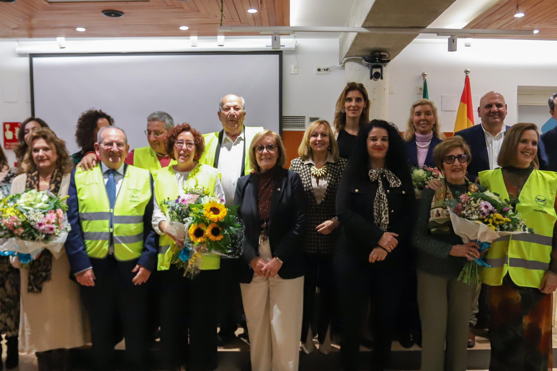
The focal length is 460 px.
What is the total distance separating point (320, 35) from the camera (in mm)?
6821

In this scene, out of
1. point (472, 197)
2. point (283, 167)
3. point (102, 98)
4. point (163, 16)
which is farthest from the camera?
point (102, 98)

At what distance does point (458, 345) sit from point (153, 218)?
2078 mm

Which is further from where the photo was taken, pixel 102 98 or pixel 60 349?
pixel 102 98

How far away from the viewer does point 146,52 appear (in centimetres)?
700

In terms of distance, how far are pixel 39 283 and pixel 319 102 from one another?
16.5ft

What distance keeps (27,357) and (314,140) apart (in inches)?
115

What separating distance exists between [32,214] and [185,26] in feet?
13.4

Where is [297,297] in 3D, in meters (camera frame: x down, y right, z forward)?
(0.72, 0.12, 2.90)

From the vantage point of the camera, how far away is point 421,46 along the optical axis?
23.8 feet

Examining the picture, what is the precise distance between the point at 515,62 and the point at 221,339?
6338mm

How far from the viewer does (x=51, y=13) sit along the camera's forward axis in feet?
18.0

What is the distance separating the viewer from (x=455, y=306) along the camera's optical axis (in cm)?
271

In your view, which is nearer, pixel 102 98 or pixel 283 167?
pixel 283 167

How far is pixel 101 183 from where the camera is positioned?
3.00 metres

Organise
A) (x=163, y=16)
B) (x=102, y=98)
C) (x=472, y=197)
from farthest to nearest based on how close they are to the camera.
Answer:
(x=102, y=98) → (x=163, y=16) → (x=472, y=197)

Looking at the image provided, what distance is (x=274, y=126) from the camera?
6999 millimetres

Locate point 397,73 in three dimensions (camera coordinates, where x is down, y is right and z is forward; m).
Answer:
(-1.71, 1.83, 7.24)

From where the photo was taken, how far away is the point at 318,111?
23.2ft

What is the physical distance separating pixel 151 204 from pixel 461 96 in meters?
5.60

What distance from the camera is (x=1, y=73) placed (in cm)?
704

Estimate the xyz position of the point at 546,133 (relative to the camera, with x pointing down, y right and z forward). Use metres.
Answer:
(-0.40, 2.08, 3.62)

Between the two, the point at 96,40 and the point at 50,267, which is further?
the point at 96,40
